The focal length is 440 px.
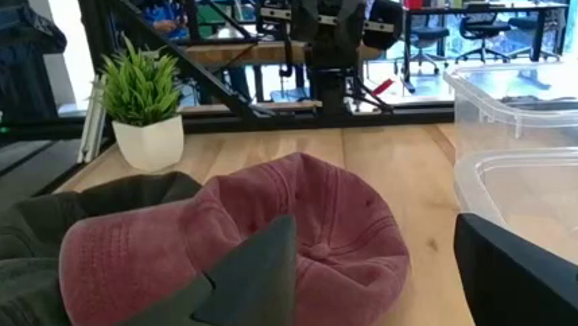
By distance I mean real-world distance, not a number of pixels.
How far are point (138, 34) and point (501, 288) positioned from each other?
2.458 feet

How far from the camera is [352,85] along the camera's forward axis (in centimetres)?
73.5

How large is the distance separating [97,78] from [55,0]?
3.231 metres

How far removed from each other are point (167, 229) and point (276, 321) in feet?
0.656

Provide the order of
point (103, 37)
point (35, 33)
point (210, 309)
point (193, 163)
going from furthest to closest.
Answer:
point (35, 33) → point (103, 37) → point (193, 163) → point (210, 309)

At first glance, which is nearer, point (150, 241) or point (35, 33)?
point (150, 241)

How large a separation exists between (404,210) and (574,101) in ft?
0.701

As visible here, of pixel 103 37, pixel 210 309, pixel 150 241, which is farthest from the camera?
pixel 103 37

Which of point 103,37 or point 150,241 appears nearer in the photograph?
point 150,241

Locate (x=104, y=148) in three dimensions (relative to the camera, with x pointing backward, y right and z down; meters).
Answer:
(-0.733, -0.289, -0.022)

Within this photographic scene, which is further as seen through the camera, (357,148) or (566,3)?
(566,3)

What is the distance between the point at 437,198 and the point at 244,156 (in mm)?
293

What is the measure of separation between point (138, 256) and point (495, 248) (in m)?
0.225

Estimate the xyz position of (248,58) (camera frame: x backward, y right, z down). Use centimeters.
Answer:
(-179.5, -15.6, -42.0)

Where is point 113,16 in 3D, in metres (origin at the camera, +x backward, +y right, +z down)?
(-0.730, -0.274, -0.232)

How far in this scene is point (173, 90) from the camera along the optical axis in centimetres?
60.9

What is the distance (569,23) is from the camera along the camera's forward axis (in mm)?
3989

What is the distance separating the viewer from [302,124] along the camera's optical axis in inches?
29.78

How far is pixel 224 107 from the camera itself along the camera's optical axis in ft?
2.747

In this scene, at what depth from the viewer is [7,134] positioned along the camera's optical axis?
0.826m

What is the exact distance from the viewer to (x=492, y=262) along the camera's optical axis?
8.0 centimetres

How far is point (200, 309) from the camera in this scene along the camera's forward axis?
0.213ft

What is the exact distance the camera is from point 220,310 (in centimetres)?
6.4
